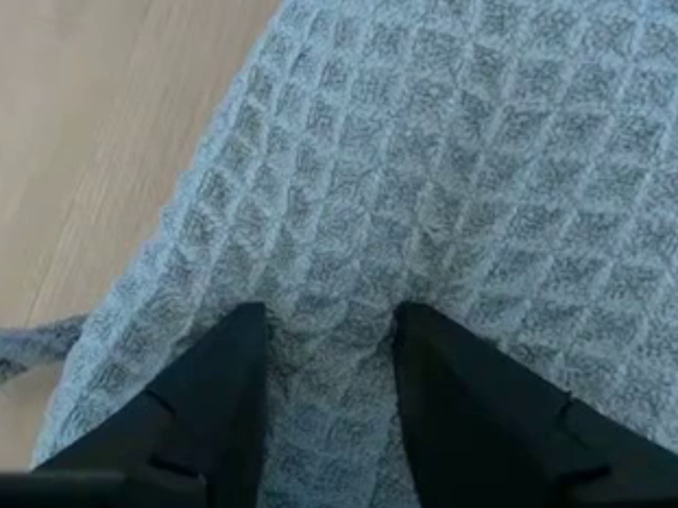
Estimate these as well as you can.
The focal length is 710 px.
Estimate the camera's range to the point at (530,308). A rough figure will do. Approximately 102 millimeters.
need distance the point at (151,38) to the point at (336,336)
A rough figure will do. Approximately 68 millimeters.
How far does the point at (151,38) lie from the point of view of this shot? A rough figure will do. Approximately 129 millimeters.
